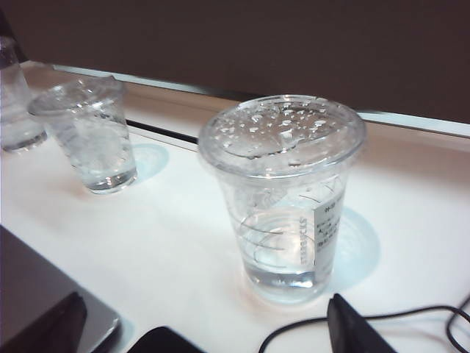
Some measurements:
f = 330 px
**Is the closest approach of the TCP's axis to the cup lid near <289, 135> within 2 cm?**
nope

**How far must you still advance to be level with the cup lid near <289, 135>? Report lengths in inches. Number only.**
4.3

